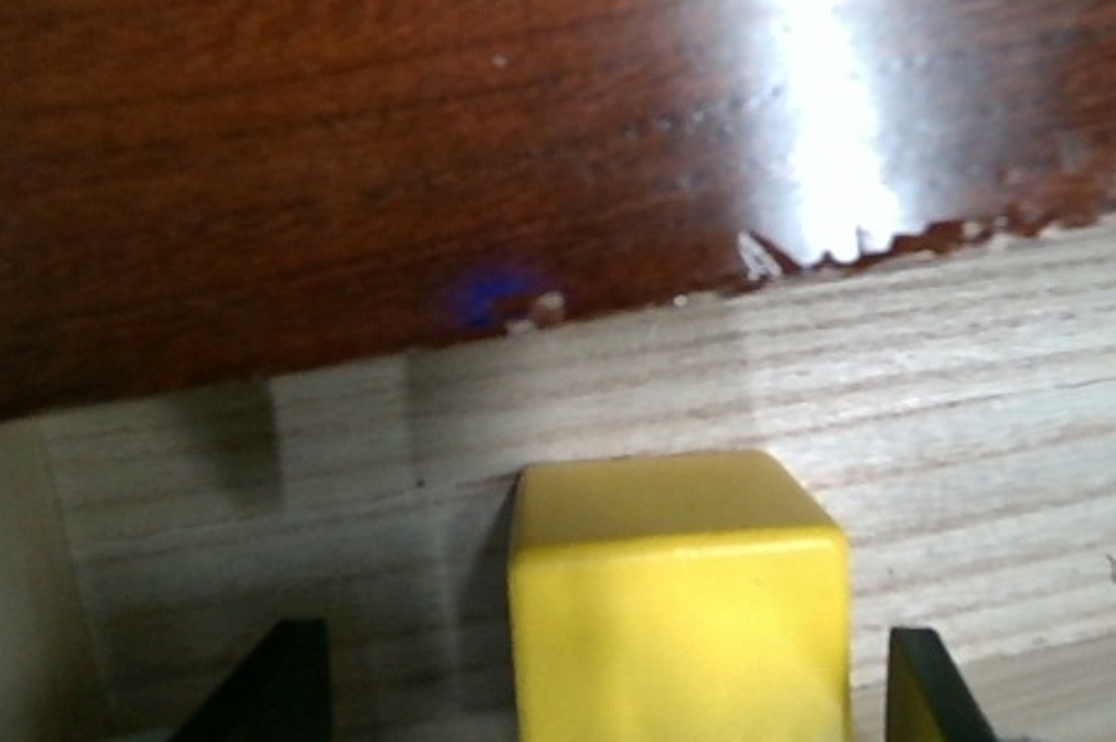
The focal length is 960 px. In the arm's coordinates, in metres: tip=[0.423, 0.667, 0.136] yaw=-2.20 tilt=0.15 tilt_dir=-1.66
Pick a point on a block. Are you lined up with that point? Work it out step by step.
Block: at (682, 581)
Spot straight below the gripper: (617, 649)
Error right in the image ≈ 0.008 m
Error up in the image ≈ 0.021 m
Image right, in the arm's axes = (cos(yaw), sin(yaw)) = (cos(-2.20), sin(-2.20)) = (-0.589, -0.808)
Image up, in the arm's axes = (-sin(yaw), cos(yaw)) = (0.808, -0.589)
Move = error right × image right + error up × image up = 0.008 × (-0.589, -0.808) + 0.021 × (0.808, -0.589) = (0.012, -0.019) m
Target = tip + move = (0.423, 0.667) + (0.012, -0.019) = (0.435, 0.648) m
Distance to move = √(0.012² + (-0.019)²) = 0.022 m
Lined up (within 0.02 m)? 0.022 ≥ 0.02, so no
